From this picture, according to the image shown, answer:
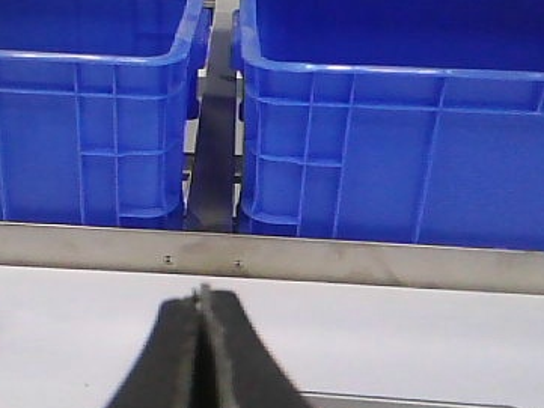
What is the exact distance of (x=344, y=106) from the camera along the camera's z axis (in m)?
0.540

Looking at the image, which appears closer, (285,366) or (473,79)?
(285,366)

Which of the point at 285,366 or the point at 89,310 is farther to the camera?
the point at 89,310

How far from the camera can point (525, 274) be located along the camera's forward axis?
0.607 metres

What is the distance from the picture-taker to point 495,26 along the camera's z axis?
81.7 cm

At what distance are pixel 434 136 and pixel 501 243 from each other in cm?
11.2

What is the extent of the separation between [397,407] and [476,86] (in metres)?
0.227

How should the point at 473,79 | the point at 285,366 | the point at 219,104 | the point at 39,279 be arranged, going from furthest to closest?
the point at 219,104, the point at 39,279, the point at 473,79, the point at 285,366

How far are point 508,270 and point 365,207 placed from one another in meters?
0.120

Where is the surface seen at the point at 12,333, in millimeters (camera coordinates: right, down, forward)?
(-177, 89, 501)

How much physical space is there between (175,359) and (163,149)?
48.1 centimetres

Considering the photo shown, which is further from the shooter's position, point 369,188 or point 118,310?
point 369,188

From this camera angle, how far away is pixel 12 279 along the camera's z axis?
0.570 metres

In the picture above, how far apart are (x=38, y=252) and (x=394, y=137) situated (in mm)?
294

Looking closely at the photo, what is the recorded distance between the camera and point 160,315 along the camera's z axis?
104 mm

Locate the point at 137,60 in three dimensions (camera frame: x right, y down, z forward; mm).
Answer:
(-95, -102, 519)

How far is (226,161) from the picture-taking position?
69.7 cm

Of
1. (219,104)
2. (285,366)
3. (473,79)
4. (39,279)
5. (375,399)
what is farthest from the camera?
(219,104)

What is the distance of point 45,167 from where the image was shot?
1.862ft

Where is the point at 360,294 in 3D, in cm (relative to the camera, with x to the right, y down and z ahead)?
(6.7, 6.9, 59.1)

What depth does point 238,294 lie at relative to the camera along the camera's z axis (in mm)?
575

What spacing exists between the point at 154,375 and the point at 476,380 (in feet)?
1.464

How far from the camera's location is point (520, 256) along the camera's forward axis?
0.601 m
